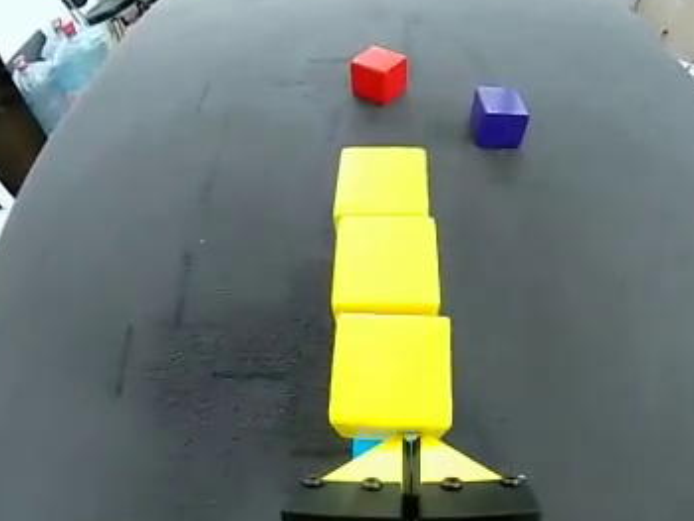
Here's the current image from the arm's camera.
Side to side, the width of the end yellow cube seen at column 379, row 177 is about 3.0 centimeters.
In camera coordinates, the end yellow cube seen at column 379, row 177 has a depth of 13.6 centimeters.
The camera depth at the purple cube seen at column 498, row 113 is 24.8 centimeters.
